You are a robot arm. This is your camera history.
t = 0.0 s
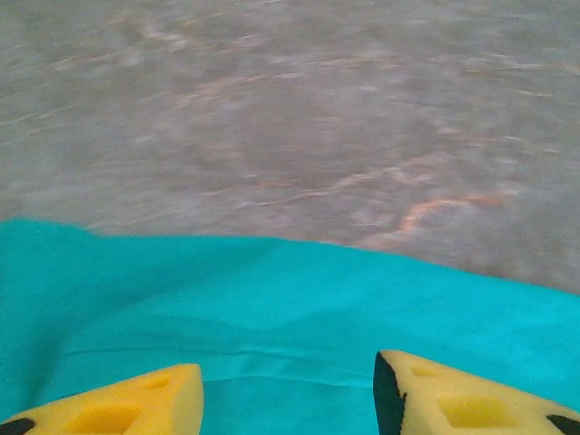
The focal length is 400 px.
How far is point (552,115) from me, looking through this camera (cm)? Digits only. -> 28.4
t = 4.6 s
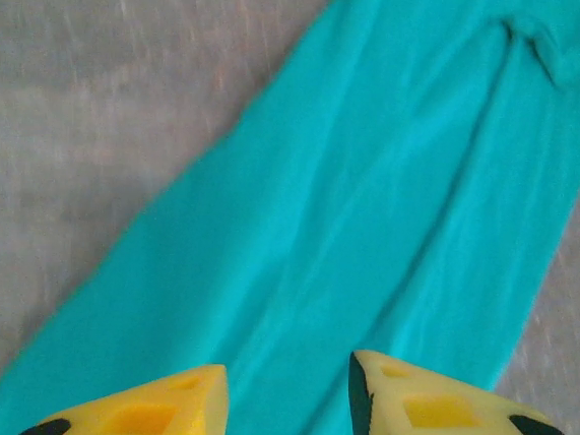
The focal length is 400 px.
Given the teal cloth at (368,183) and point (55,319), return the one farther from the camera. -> teal cloth at (368,183)
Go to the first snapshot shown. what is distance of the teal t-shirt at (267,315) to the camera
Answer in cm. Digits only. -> 19.7
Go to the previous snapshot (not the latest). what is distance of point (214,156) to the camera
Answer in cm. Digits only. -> 20.6
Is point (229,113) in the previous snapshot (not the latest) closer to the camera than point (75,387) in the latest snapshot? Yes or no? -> No
